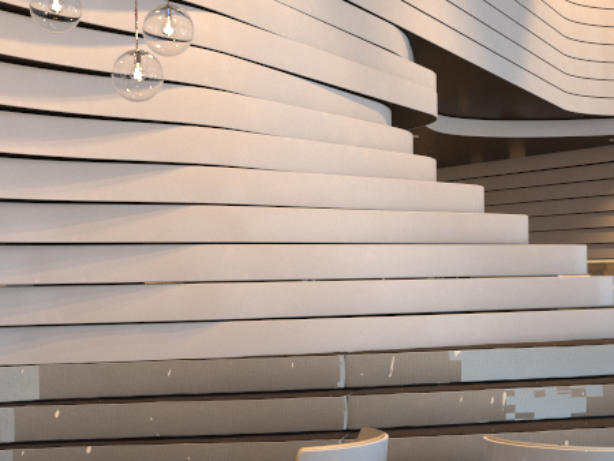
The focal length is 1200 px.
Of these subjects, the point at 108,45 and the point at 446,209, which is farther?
the point at 446,209

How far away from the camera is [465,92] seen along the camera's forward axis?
10.8 meters

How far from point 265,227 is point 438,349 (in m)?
1.04

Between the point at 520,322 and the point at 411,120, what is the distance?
2.44 metres

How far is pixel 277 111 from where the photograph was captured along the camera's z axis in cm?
609

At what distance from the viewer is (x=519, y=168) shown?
14893 millimetres

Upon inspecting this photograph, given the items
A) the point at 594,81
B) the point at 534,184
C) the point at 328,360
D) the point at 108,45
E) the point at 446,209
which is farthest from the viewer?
the point at 534,184

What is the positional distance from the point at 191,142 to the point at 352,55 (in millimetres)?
1933

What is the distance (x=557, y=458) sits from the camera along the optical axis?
355cm

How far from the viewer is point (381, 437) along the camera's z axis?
3807 mm

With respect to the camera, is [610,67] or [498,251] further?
[610,67]

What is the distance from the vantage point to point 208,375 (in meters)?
5.51

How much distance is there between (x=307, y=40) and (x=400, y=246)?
1.27 metres

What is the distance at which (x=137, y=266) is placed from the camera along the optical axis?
542 cm

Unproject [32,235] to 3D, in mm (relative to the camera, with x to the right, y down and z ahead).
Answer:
(-1186, 21, 5150)

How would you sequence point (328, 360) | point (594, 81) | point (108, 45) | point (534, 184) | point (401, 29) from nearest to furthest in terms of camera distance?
point (108, 45) → point (328, 360) → point (401, 29) → point (594, 81) → point (534, 184)

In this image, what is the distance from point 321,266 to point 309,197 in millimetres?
371

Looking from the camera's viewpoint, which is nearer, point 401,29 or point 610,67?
point 401,29

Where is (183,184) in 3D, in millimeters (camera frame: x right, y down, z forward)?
(-565, -206, 5494)

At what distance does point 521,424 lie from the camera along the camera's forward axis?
574cm

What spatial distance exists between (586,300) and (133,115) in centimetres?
290

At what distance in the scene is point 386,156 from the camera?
679 cm

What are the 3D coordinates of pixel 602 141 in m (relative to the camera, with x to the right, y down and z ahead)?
(3.19, -0.95, 13.28)
